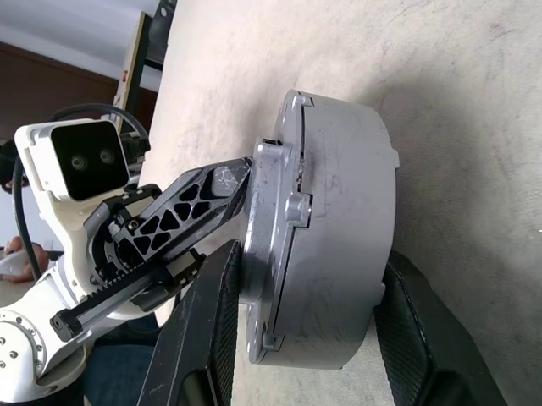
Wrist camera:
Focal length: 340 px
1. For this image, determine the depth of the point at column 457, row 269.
approx. 9.2 cm
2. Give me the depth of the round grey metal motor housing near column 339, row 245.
approx. 7.4 cm
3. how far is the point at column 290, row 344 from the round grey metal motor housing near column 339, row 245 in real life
approx. 2.8 cm
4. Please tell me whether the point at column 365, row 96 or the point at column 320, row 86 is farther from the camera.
the point at column 320, row 86
